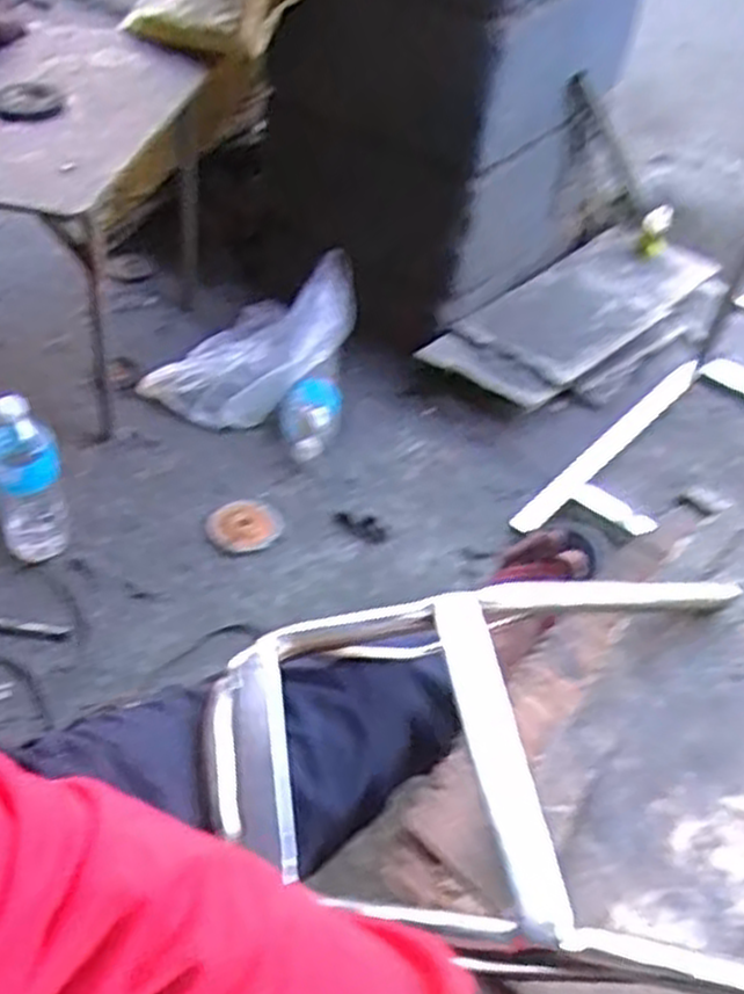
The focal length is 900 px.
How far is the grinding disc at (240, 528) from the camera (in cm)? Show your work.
Endpoints: (205, 527), (283, 527)
Physical span ≈ 11.0 cm
Span in the image = 283 - 205 = 78 px
Distance from the camera = focal length · physical span / span in the image = 900 · 11.0 / 78 = 126.9 cm
